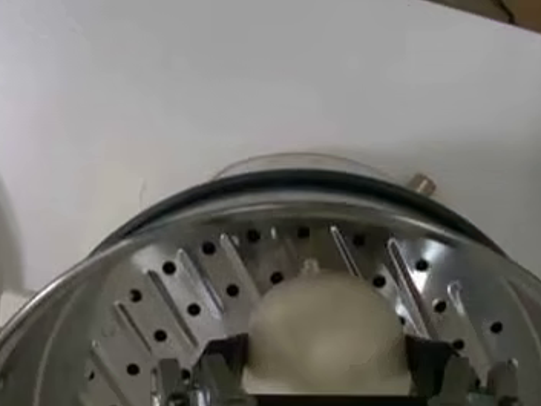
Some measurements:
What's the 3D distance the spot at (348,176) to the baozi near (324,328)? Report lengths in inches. 2.6
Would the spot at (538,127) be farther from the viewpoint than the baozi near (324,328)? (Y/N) Y
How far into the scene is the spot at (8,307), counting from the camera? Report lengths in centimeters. 26.7
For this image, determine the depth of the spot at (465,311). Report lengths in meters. 0.254
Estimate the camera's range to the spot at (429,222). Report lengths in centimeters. 17.9
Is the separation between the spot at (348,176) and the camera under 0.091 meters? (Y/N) N
